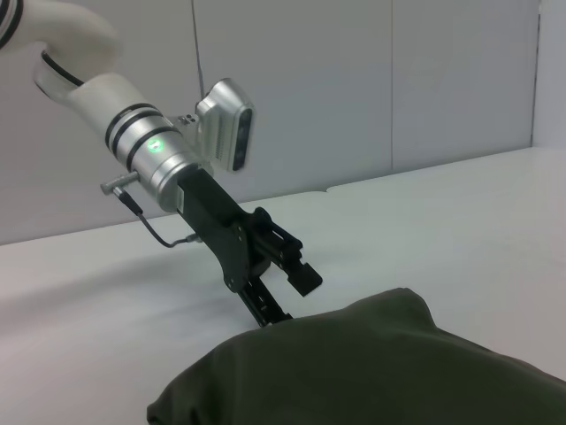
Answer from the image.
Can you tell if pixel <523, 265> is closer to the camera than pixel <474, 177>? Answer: Yes.
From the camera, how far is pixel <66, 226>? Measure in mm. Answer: 830
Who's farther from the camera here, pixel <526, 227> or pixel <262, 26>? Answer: pixel <262, 26>
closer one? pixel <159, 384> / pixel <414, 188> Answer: pixel <159, 384>
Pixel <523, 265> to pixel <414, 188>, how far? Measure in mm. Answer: 406
